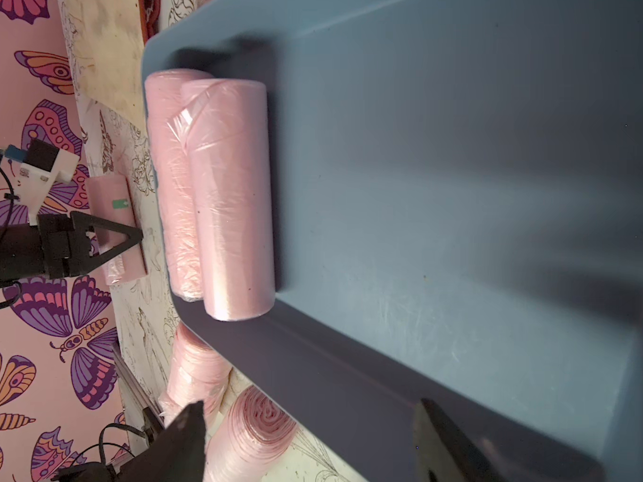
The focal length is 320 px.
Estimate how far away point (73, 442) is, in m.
0.704
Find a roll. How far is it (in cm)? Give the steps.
Location: (164, 82)
Edges: (169, 283), (178, 69)
Span in the image = sqrt((178 - 169)^2 + (283 - 69)^2) = 214 px
Real span: about 13.3 cm
Depth = focal length * real span / span in the image = 320 * 13.3 / 214 = 19.9 cm
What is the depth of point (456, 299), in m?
0.130
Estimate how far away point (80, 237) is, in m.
0.343
